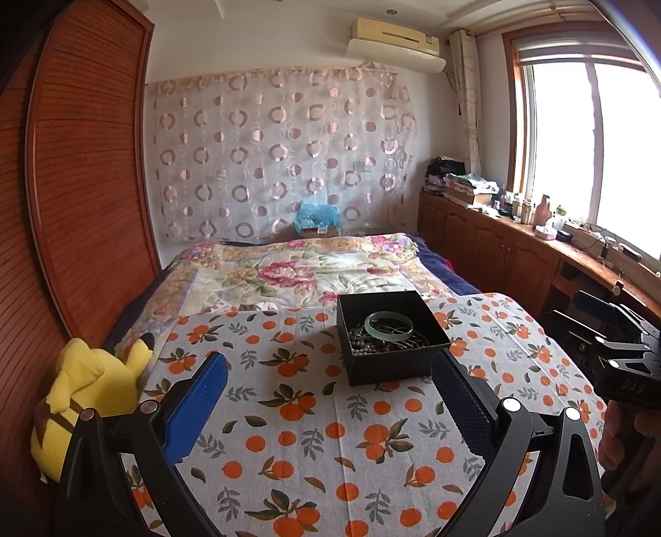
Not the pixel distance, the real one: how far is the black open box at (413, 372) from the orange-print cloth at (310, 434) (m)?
roughly 0.148 meters
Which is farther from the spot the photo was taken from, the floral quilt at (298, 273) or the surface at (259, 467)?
the floral quilt at (298, 273)
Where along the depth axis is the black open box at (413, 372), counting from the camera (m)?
roughly 0.296 meters
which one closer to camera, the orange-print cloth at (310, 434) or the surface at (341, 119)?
the orange-print cloth at (310, 434)
